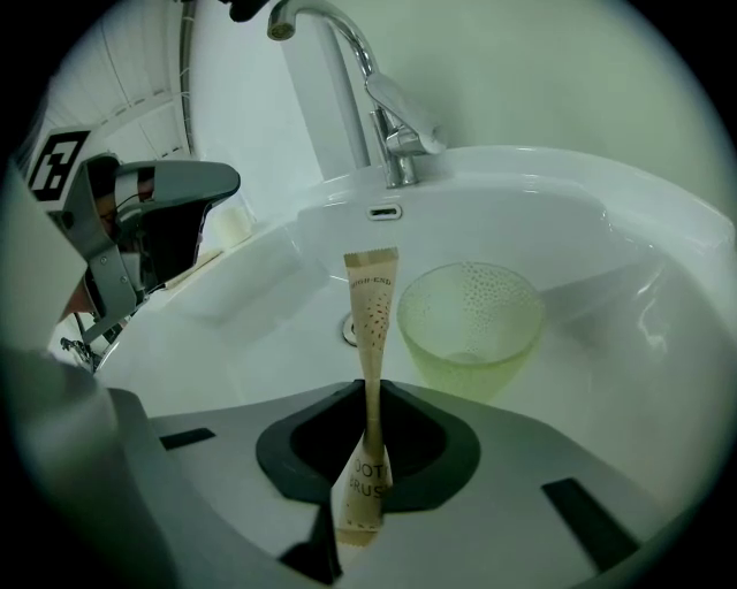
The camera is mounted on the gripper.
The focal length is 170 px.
Point (252,163) sits 0.591 meters from the camera.
Point (358,176) sits 0.298 meters from the camera.
Point (515,174) sits 0.151 meters from the camera.
Point (291,249) sits 0.391 meters from the camera.
